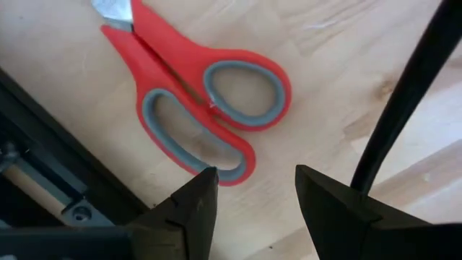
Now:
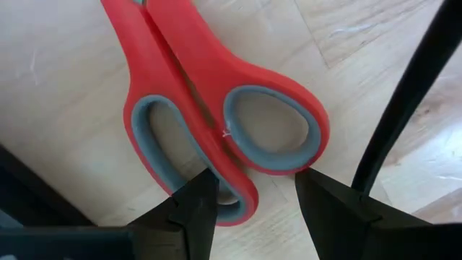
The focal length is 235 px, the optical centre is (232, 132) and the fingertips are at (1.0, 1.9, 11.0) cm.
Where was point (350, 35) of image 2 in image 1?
[319, 31]
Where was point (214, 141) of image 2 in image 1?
[207, 114]
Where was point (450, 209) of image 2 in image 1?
[421, 175]
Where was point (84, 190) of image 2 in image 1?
[118, 158]
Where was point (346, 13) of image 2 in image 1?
[314, 13]
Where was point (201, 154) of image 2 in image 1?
[201, 127]
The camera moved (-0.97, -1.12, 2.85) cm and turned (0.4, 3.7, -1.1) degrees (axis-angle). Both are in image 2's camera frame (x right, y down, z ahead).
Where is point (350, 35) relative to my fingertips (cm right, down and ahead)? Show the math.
Match in image 1: (319, 31)
Lens distortion: small
Corrected for the turn = (319, 31) rotated by (-0.4, -3.7, 1.1) degrees = (304, 37)
Disparity in x = 304 - 350 = -46 px
Pixels from centre = 304 - 232 = 72 px
Depth = (focal length * move right - pixels from centre * move ahead) / disparity = (235 * (-0.97) - 72 * 2.85) / (-46) = (-227.95 - 205.2) / (-46) = -433.15 / (-46) = 9.4 cm
Right of the camera = (x - centre x) * depth / focal length = (350 - 232) * 9.4 / 235 = 4.7 cm
Down from the camera = (y - centre y) * depth / focal length = (35 - 132) * 9.4 / 235 = -3.9 cm
From the fingertips = (right, down, depth) - fingertips = (4.7, -3.9, 9.4) - (1.0, 1.9, 11.0) = (3.7, -5.8, -1.6) cm
If I closed now, would that point be between the fingertips? no
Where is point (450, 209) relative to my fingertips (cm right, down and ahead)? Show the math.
Match in image 1: (421, 175)
Lens distortion: small
Corrected for the turn = (421, 175) rotated by (-0.4, -3.7, 1.1) degrees = (397, 178)
Disparity in x = 397 - 450 = -53 px
Pixels from centre = 397 - 232 = 165 px
Depth = (focal length * move right - pixels from centre * move ahead) / disparity = (235 * (-0.97) - 165 * 2.85) / (-53) = (-227.95 - 470.25) / (-53) = -698.2 / (-53) = 13.2 cm
Right of the camera: about 12.4 cm
Down from the camera: about 4.4 cm
From the fingertips = (right, down, depth) - fingertips = (12.4, 4.4, 13.2) - (1.0, 1.9, 11.0) = (11.4, 2.5, 2.2) cm
If I closed now, would that point be between the fingertips? no
